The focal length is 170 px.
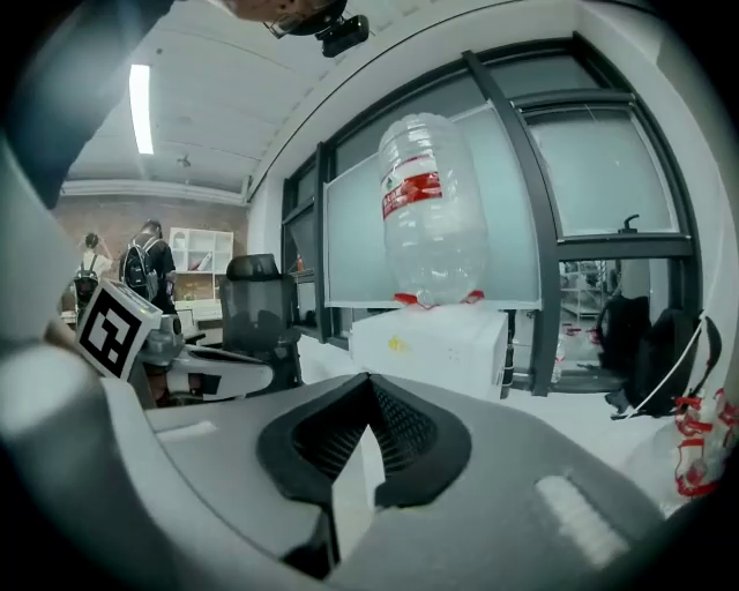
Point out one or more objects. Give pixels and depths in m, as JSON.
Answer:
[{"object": "dispenser", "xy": [434, 346], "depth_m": 0.242}]

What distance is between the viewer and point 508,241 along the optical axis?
2.341 feet

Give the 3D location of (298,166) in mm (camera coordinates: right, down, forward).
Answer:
(-945, -1621, 1928)

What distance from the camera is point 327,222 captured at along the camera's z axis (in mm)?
1615

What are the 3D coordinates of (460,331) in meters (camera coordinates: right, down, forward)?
(0.133, 0.062, 0.240)

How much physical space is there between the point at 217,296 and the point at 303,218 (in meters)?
1.873

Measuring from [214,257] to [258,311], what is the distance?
2.122 meters

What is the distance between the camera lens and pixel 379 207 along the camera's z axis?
1211 millimetres

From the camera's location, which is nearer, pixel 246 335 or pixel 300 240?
pixel 246 335

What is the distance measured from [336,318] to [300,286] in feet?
2.508

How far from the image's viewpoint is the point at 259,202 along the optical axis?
217.2 centimetres

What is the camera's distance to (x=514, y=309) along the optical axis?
73.0 cm

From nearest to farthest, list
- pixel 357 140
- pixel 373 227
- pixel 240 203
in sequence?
pixel 373 227 < pixel 357 140 < pixel 240 203

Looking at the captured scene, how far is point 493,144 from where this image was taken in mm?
677

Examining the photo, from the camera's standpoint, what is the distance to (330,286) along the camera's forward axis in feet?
5.335

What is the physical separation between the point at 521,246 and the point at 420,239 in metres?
0.741

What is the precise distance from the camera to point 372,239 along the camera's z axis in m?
1.270

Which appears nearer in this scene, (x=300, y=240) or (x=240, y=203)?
(x=300, y=240)
